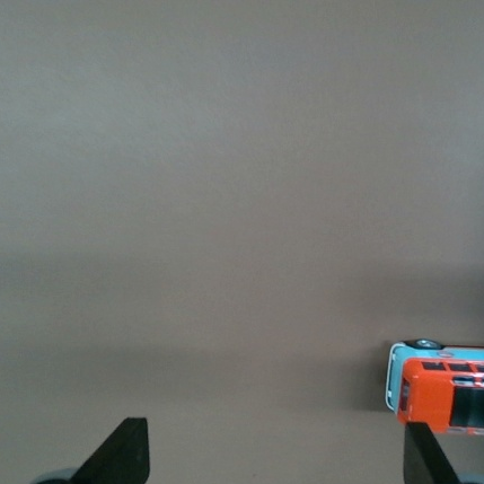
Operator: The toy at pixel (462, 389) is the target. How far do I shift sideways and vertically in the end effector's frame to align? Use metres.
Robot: 0.107 m to the right, 0.025 m down
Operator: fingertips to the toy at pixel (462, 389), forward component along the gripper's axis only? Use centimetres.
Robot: 10.3 cm
